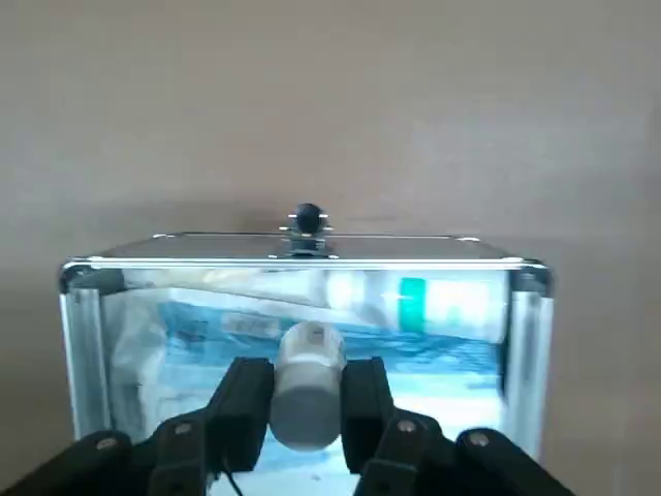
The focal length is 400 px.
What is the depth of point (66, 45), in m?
0.295
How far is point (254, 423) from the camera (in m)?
0.104
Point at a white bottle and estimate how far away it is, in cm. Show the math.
Pixel: (311, 362)
Endpoints: (302, 450), (313, 322)
Apparent size = √((313 - 302)² + (450 - 322)²) = 128 px
True size ≈ 4.5 cm
Distance from the camera = focal length × true size / apparent size = 400 × 4.5 / 128 = 14.1 cm
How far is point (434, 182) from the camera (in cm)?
30.7
